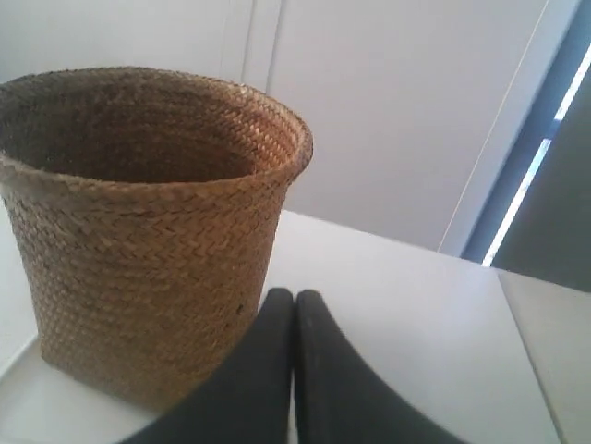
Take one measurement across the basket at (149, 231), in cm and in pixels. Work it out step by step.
Real size ≈ 29.6 cm
Edges: (66, 372), (173, 72)
Size in the image = √((173 − 66)² + (372 − 72)²) = 319 px
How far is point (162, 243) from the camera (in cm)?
29.7
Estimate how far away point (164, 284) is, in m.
0.320
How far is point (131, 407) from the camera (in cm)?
40.3
